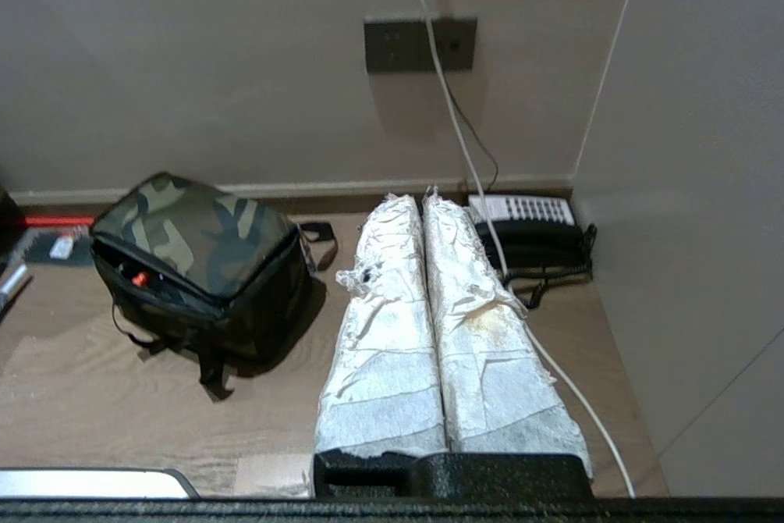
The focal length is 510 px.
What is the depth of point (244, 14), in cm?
76.3
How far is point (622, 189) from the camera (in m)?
0.787
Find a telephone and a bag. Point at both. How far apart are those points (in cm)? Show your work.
Telephone: pixel (534, 227), depth ≈ 91.3 cm
Bag: pixel (199, 253), depth ≈ 77.2 cm
Offset across the image ≈ 55.9 cm
Depth offset = 91.3 - 77.2 = 14.1 cm
Straight-line distance = sqrt(offset across the image^2 + depth offset^2) = sqrt(55.9^2 + 14.1^2) = 57.7 cm
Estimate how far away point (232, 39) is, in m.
0.791
